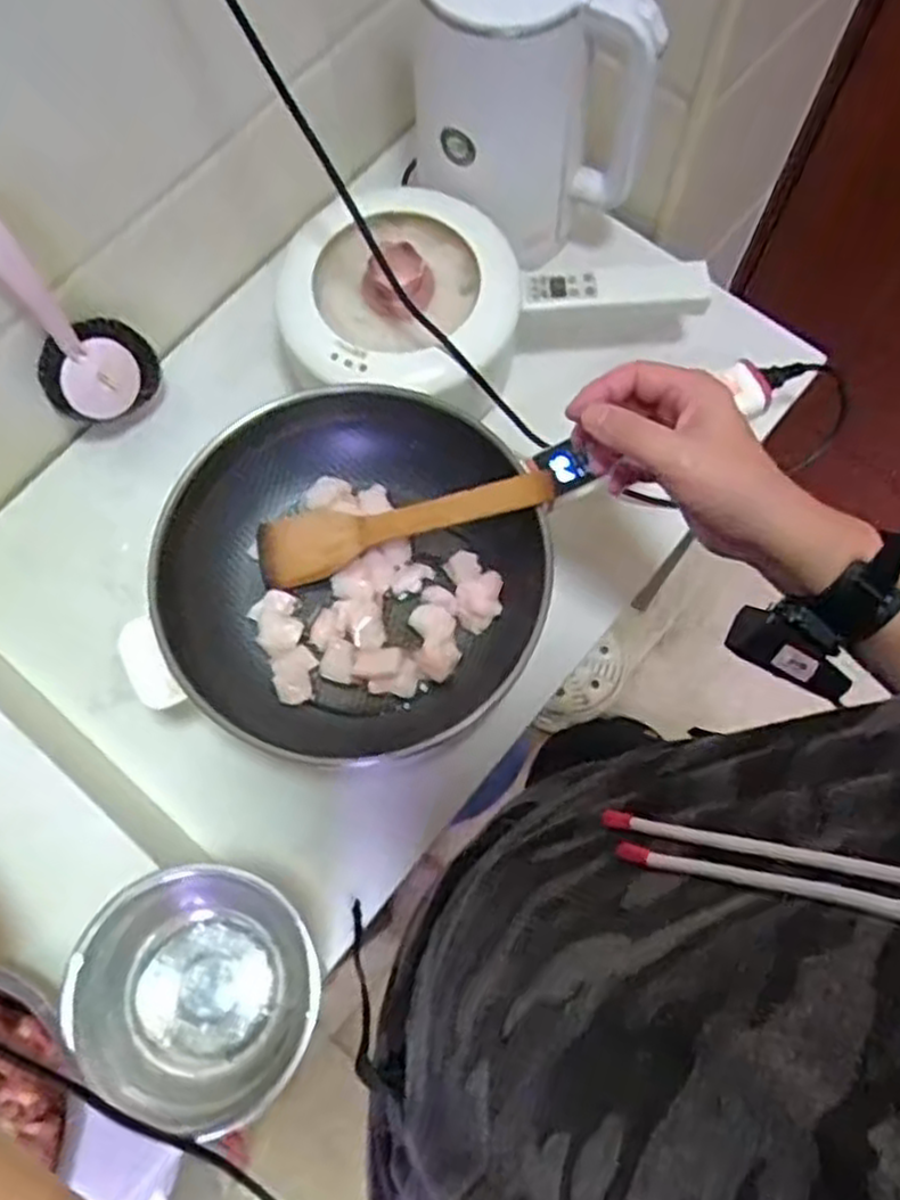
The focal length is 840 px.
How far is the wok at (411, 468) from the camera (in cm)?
62.6
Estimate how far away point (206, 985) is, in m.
0.43
